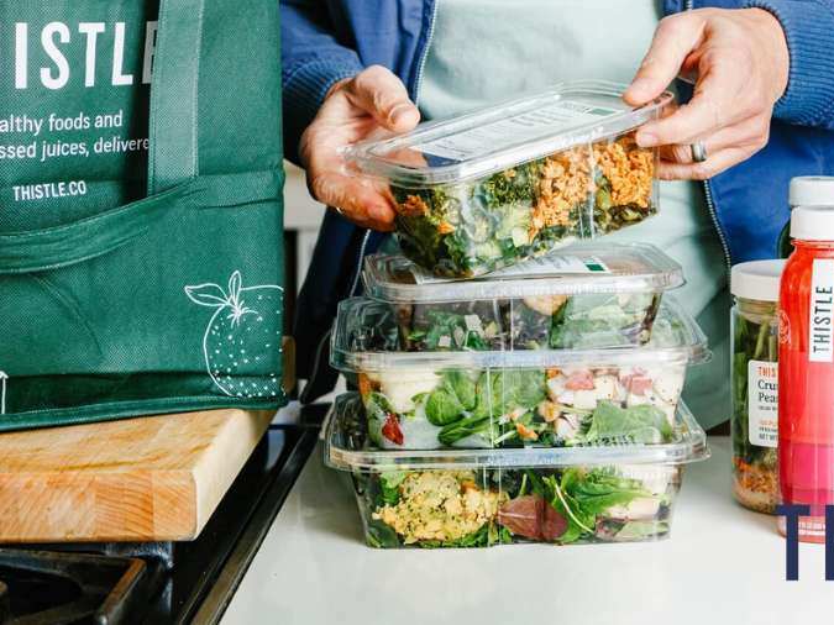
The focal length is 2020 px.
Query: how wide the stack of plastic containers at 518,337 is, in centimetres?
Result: 20.4 cm.
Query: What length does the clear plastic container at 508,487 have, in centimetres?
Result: 19.2 cm.
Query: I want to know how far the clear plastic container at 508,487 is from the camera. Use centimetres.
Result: 110.8 cm.
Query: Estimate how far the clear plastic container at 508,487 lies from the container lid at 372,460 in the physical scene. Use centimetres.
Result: 7.8 cm.
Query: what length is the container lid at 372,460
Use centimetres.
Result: 20.9 cm.
